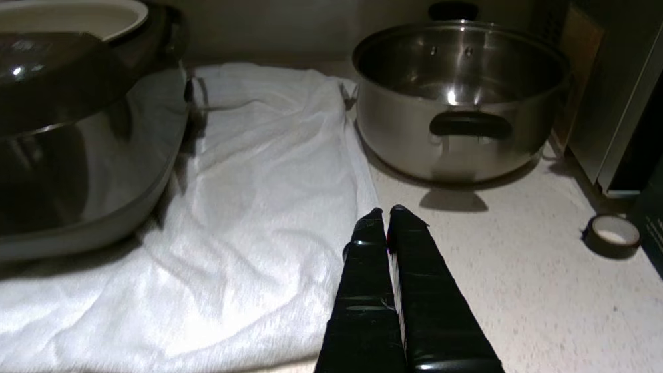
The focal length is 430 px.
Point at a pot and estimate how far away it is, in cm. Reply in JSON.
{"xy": [463, 85], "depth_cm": 60.4}
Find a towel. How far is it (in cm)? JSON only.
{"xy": [197, 302], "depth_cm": 38.1}
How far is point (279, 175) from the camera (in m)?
0.518
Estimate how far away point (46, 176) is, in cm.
32.1
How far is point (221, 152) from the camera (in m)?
0.549
